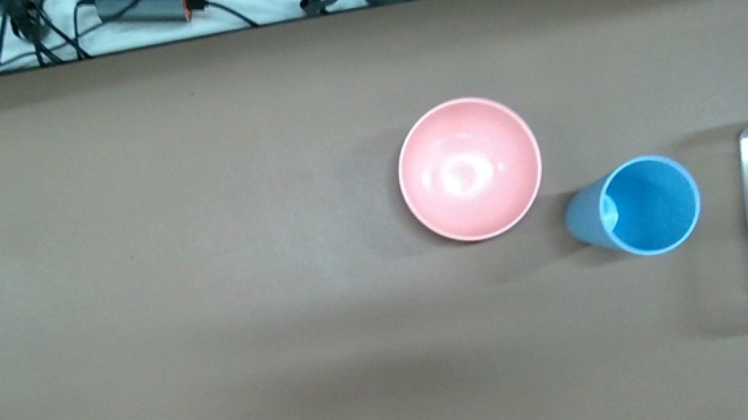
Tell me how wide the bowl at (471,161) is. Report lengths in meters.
Around 0.136 meters
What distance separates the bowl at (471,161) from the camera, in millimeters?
Around 530 millimeters
